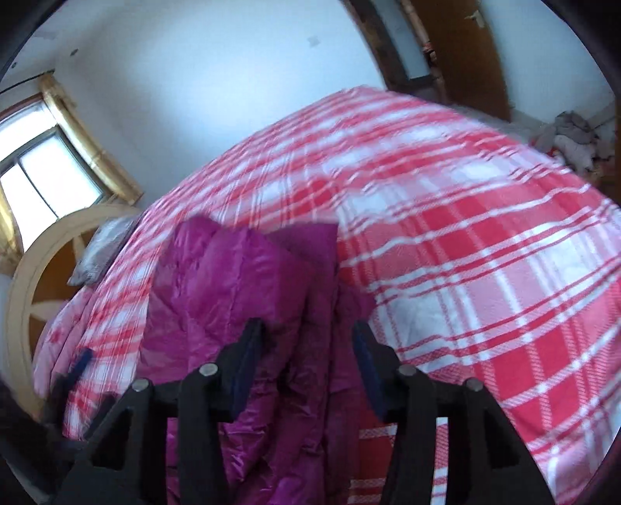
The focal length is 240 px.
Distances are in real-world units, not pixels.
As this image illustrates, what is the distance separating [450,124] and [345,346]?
0.438 meters

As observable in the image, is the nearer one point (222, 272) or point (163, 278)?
point (222, 272)

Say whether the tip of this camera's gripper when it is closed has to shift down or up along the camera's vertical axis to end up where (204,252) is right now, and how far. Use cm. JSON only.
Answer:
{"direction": "up", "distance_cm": 4.7}

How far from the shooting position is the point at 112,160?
4.391ft

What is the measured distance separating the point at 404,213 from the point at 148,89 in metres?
2.546

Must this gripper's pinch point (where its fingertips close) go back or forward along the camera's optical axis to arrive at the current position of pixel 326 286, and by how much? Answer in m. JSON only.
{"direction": "forward", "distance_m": 0.059}

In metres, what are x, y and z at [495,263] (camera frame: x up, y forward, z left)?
(0.001, 0.151, -0.159)

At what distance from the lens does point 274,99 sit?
1.724 m

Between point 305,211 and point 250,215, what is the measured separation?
0.132 meters

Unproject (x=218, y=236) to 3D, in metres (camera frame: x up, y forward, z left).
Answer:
(0.023, 0.186, 0.070)

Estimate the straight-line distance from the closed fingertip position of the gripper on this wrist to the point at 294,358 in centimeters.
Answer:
3.5

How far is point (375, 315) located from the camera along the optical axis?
18.8 centimetres

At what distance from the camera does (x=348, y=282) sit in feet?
0.736

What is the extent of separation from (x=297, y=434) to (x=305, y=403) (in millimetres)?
23

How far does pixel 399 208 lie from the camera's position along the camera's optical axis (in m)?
0.250

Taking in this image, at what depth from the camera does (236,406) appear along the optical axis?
70 mm

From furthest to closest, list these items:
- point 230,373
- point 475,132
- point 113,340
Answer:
point 113,340 > point 475,132 > point 230,373

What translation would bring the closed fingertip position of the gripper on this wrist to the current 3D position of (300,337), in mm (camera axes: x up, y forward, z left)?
(-14, 31, 3)

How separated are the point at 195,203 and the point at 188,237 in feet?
1.966

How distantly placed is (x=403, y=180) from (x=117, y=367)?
0.615 m

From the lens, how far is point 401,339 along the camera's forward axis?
6.37 inches

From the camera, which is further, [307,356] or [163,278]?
[163,278]

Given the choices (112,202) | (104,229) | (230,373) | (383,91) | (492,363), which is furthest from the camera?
(112,202)

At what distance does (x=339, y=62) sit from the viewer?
1.492 meters

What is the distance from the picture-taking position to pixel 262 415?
0.121 metres

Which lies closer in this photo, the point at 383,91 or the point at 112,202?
the point at 383,91

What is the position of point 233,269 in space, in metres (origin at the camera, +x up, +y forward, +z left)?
(-0.003, 0.163, 0.050)
